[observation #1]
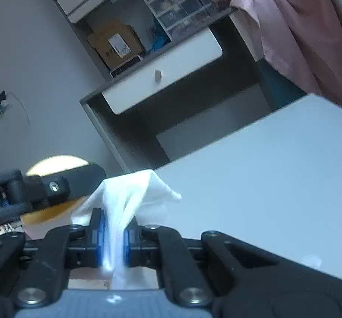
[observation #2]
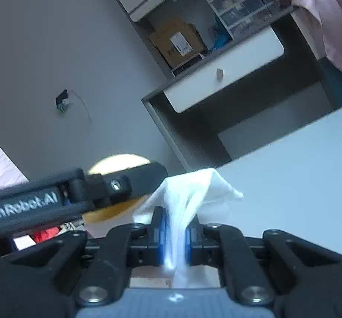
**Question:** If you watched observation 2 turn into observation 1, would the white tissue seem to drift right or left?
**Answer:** Left

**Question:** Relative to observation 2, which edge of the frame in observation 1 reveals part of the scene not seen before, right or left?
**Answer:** Right

